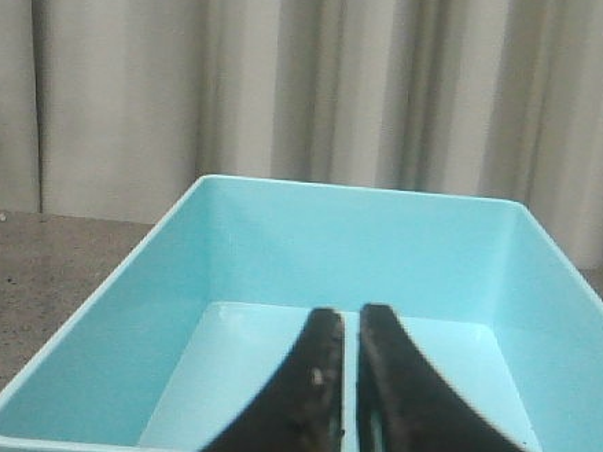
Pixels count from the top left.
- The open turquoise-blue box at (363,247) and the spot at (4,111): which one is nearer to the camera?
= open turquoise-blue box at (363,247)
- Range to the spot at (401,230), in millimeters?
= 497
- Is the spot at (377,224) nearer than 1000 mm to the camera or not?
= Yes.
